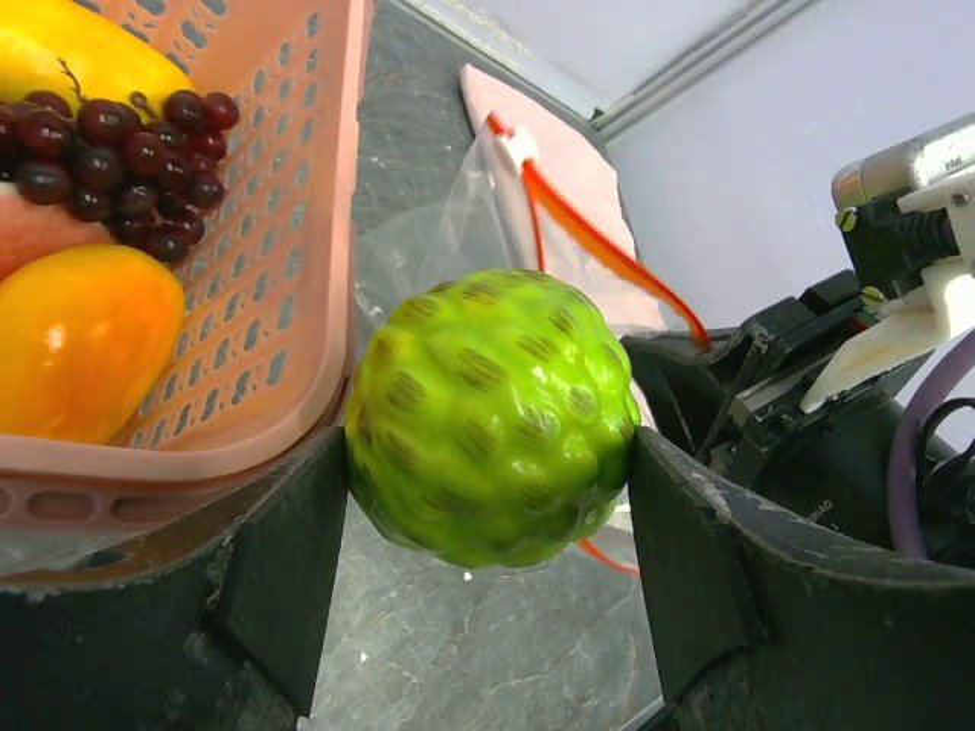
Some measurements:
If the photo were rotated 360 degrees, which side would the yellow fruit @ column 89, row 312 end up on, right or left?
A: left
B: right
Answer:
A
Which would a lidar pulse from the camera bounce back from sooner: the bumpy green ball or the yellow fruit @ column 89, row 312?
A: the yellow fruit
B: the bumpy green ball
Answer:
B
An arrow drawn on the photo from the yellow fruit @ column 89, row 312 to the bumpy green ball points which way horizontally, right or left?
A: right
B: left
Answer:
A
